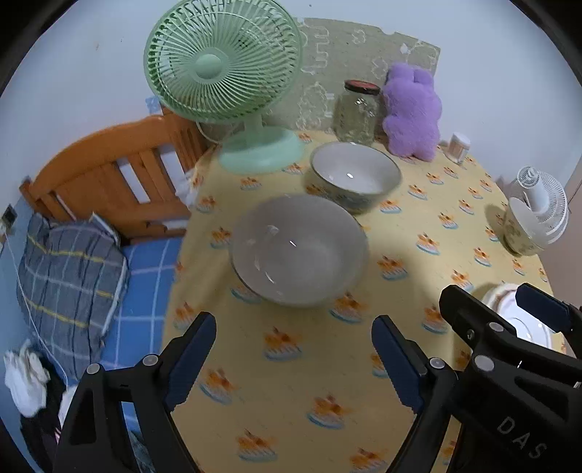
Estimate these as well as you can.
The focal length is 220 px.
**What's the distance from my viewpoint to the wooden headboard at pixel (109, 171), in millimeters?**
Roughly 466 mm.

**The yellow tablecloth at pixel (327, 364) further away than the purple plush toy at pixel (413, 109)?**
no

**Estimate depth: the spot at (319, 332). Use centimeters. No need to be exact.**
Roughly 23 cm.

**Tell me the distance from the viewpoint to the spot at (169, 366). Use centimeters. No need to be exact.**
Estimated at 7 cm.

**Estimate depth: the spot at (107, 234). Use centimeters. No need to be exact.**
60 cm from the camera.

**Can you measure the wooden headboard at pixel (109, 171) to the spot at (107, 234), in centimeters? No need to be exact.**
Around 25 cm.

